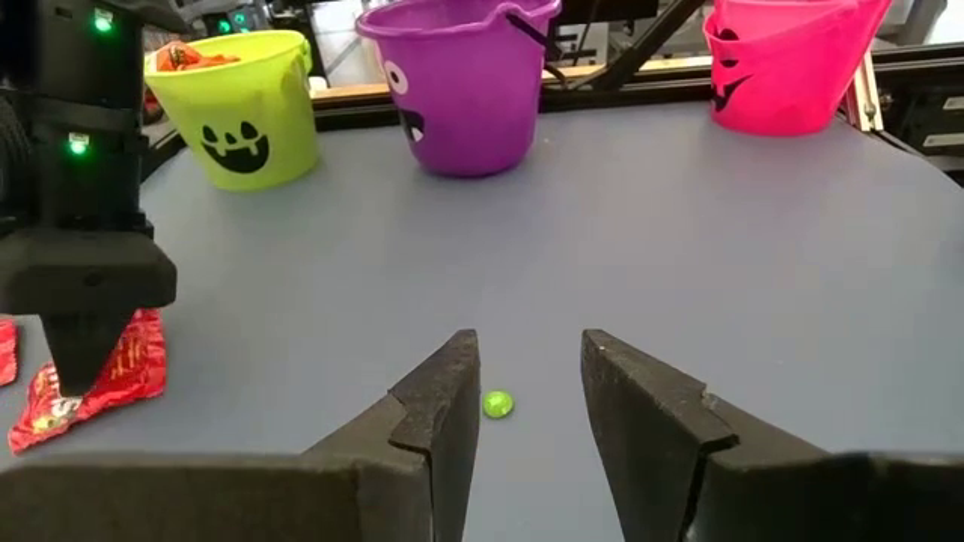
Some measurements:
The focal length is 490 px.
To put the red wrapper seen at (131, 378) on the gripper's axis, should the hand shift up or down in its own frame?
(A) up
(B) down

(B)

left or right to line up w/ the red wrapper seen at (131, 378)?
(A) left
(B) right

(A)

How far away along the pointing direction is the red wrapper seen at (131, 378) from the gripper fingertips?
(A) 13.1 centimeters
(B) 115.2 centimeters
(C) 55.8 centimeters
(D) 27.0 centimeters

(A)

